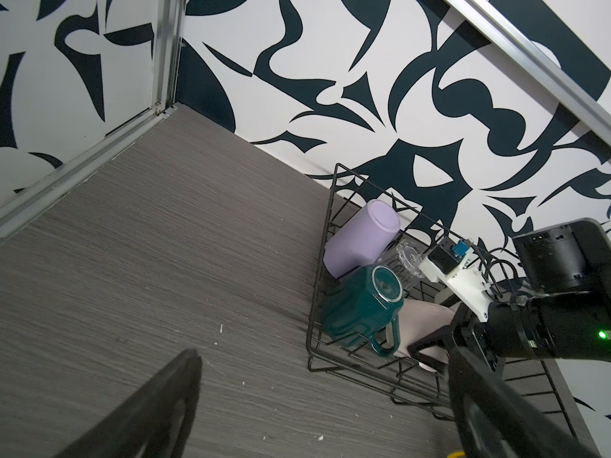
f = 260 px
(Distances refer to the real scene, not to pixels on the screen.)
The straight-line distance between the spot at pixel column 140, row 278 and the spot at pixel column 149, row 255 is 31 millimetres.
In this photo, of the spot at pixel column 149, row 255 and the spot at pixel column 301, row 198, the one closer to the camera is the spot at pixel column 149, row 255.
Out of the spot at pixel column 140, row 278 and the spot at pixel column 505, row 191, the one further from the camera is the spot at pixel column 505, row 191.
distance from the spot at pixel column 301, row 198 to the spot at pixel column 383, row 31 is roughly 328 millimetres
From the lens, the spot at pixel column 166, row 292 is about 339 millimetres away.
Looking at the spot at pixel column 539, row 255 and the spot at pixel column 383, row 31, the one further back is the spot at pixel column 383, row 31.
